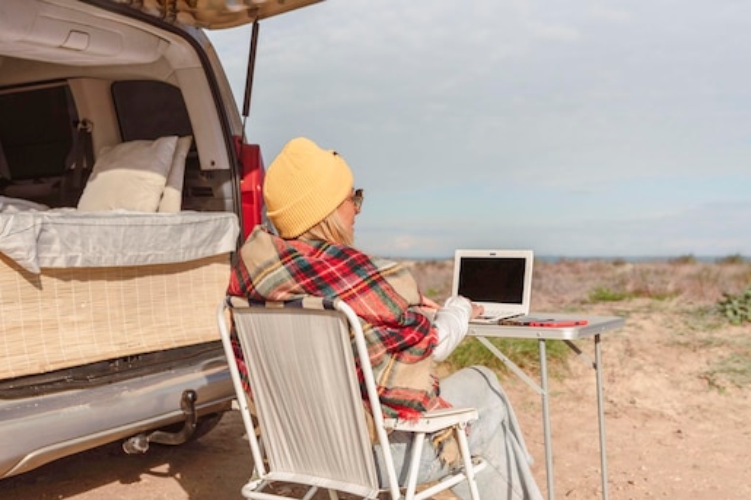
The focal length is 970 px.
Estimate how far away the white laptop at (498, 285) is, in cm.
346.9
